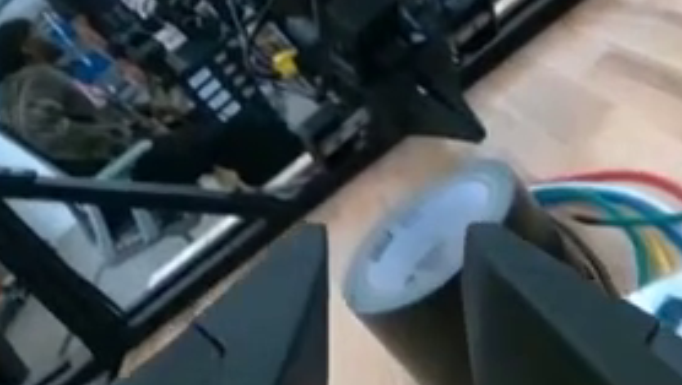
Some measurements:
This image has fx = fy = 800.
Q1. Checking: how far is the spot at <295, 192> from my camera right now?
A1. About 775 millimeters

Q2. From the camera, how far is the spot at <516, 288>?
A2. About 85 millimeters

Q3. Identify the one closer to the camera: the spot at <533, 158> or the spot at <199, 99>.
A3. The spot at <533, 158>

Q4. Which one is deeper in the image, the spot at <300, 351> or the spot at <670, 290>?
A4. The spot at <670, 290>

Q5. Depth estimate for the spot at <545, 239>, please.
A5. About 377 millimeters

Q6. I'd like to know the distance between the spot at <199, 99> and the spot at <545, 239>.
A6. About 2149 millimeters

Q7. Can you measure the spot at <295, 192> to the spot at <300, 351>?
A7. About 704 millimeters

